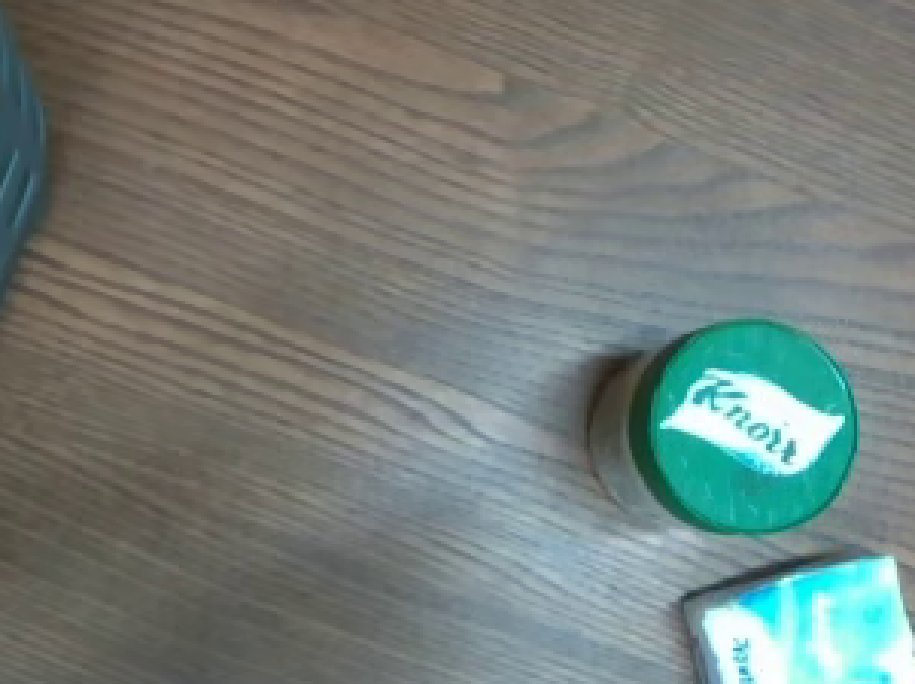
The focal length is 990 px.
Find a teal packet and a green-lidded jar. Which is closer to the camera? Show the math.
Teal packet: at (807, 642), depth ≈ 35.0 cm
Green-lidded jar: at (725, 414), depth ≈ 29.4 cm
Compare the depths: 29.4 < 35.0
Answer: green-lidded jar
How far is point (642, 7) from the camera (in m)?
0.39
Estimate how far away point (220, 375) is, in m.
0.37
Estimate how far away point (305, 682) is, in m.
0.36
